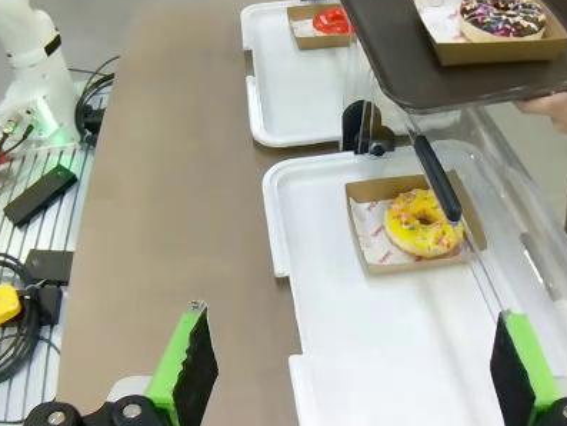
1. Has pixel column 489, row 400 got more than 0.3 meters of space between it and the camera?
yes
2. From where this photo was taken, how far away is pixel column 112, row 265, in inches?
Estimated at 24.3 inches.
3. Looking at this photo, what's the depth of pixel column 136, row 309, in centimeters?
57.1 centimeters from the camera.
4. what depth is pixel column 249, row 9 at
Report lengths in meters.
The camera is 1.000 meters from pixel column 249, row 9.
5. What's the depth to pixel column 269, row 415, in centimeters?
Looks like 47.9 centimeters.
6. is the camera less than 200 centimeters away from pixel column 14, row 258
yes
